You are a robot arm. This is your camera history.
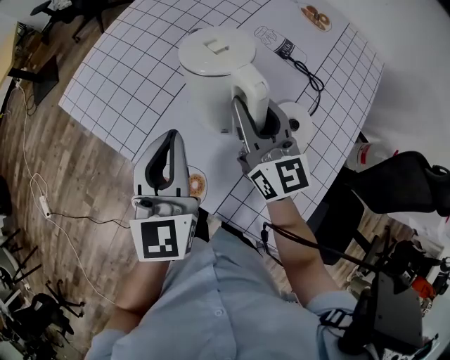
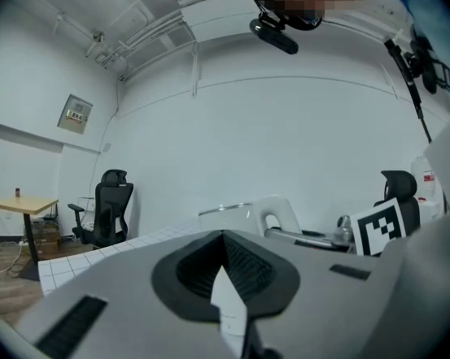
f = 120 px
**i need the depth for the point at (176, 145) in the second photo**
44.1 in from the camera.

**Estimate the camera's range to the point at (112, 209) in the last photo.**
Depth: 32.3 in.

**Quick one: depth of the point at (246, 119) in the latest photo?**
Maybe 39.6 in.

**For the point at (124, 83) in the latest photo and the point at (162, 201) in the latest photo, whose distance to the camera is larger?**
That would be the point at (124, 83) in the latest photo.

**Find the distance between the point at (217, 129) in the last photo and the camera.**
Its depth is about 41.4 in.

